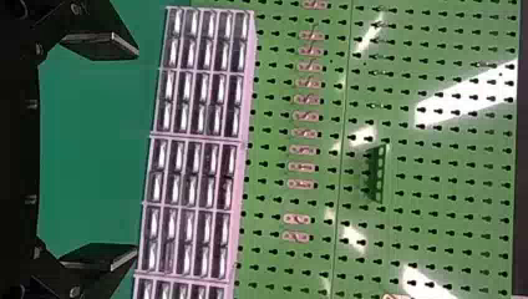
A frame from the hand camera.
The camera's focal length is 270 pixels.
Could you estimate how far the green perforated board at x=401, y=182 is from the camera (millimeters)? Around 764 mm.
